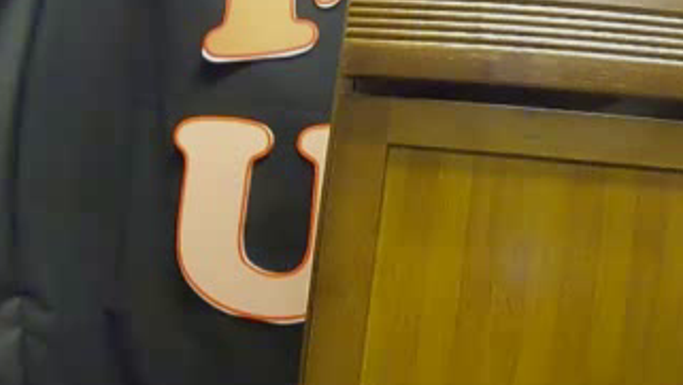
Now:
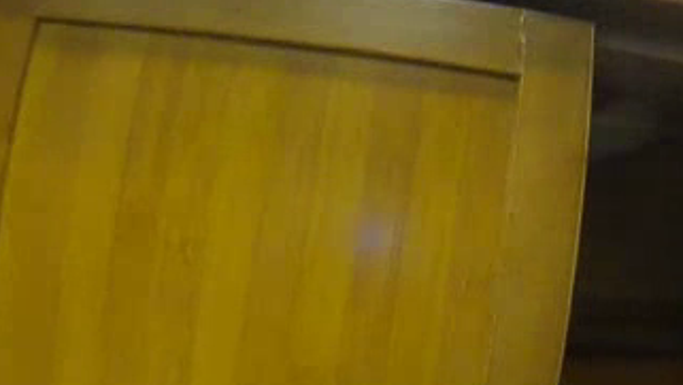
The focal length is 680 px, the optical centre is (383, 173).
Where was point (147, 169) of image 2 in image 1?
[482, 253]
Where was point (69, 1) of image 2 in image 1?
[411, 131]
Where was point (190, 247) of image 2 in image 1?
[514, 306]
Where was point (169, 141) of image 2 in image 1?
[496, 233]
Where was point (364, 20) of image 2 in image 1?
[626, 142]
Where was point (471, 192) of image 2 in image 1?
out of view
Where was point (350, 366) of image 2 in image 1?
[621, 384]
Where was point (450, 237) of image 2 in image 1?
out of view
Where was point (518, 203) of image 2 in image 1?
out of view
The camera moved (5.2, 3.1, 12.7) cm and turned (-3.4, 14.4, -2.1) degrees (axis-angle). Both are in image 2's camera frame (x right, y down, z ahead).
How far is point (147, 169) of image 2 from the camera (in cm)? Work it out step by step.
Match in image 1: (482, 253)
Lens distortion: too large to triangulate
Depth ~ 26.2 cm
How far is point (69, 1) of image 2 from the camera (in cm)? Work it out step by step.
Match in image 1: (411, 131)
Lens distortion: too large to triangulate
Depth ~ 26.1 cm
